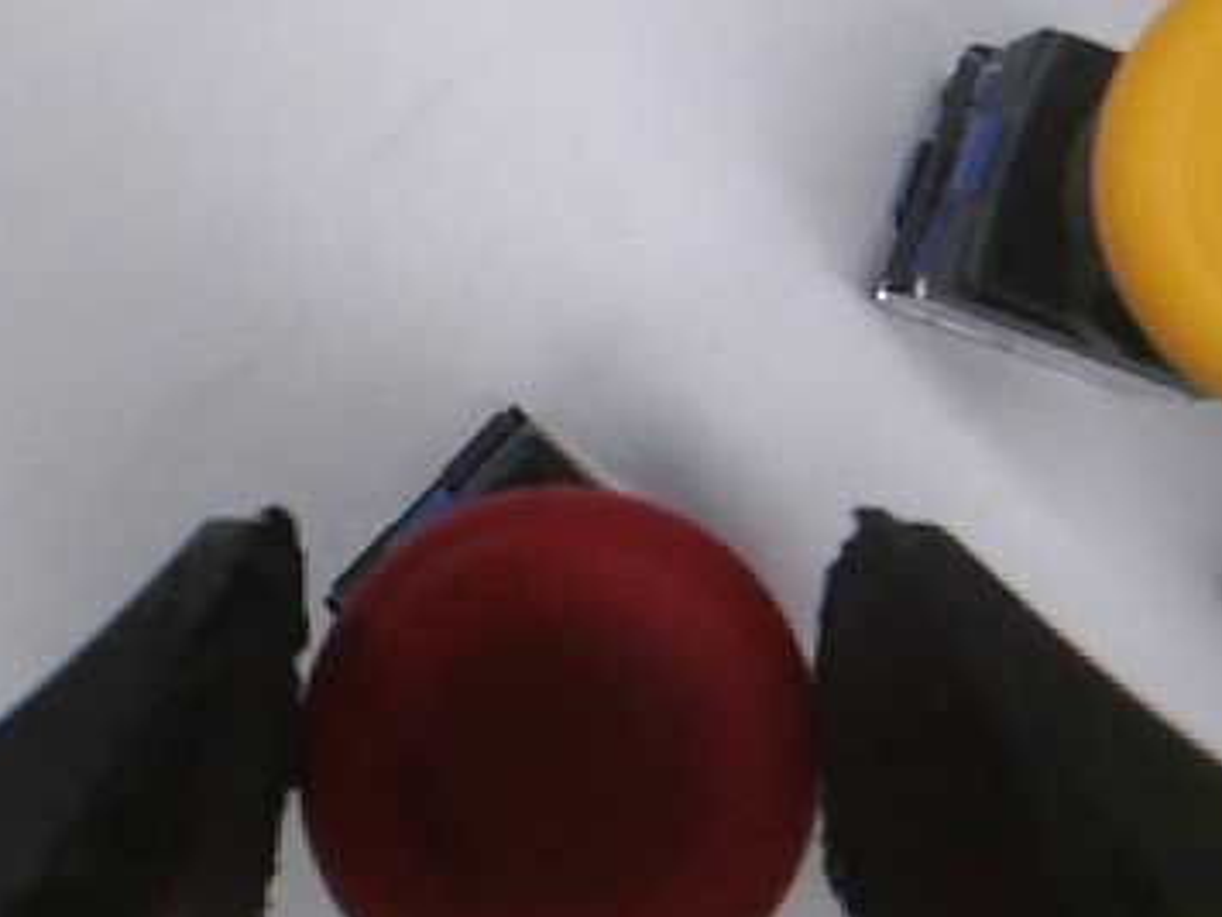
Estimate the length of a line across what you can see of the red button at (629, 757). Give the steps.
True span ≈ 3.5 cm
Edges: (307, 757), (815, 757)
Span in pixels = 815 − 307 = 508 px
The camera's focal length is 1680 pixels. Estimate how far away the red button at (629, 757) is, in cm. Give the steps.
Depth = focal length × true span / span in pixels = 1680 × 3.5 / 508 = 11.6 cm
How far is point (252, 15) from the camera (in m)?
0.198
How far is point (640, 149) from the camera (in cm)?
19.9
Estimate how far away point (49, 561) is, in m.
0.193
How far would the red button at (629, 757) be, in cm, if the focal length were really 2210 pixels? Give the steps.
Depth = focal length × true span / span in pixels = 2210 × 3.5 / 508 = 15.2 cm
